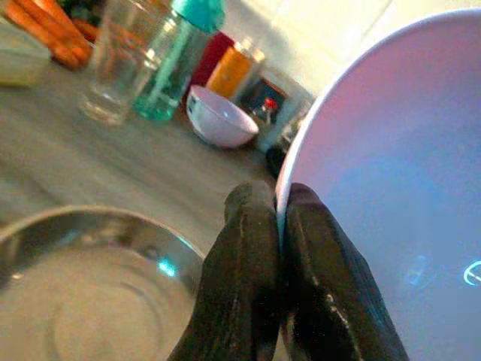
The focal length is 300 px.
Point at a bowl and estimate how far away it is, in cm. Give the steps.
Location: (221, 124)
Edge pixels: (187, 100), (246, 141)
Size in pixels = √((246 − 187)² + (141 − 100)²) = 72 px
Actual size ≈ 12.2 cm
Distance from the camera = focal length × actual size / size in pixels = 300 × 12.2 / 72 = 50.8 cm
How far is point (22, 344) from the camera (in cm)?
15.1
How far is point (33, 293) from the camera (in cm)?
17.0
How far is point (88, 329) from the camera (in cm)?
17.7
